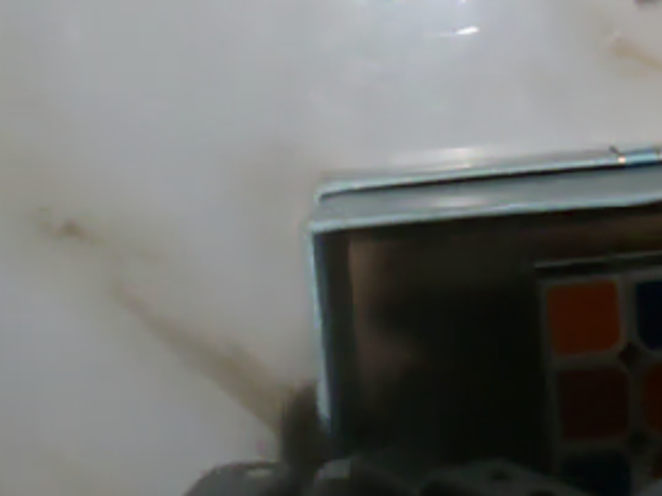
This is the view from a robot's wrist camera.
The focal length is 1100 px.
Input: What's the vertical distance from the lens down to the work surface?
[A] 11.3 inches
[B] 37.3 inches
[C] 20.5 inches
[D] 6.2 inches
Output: [A] 11.3 inches
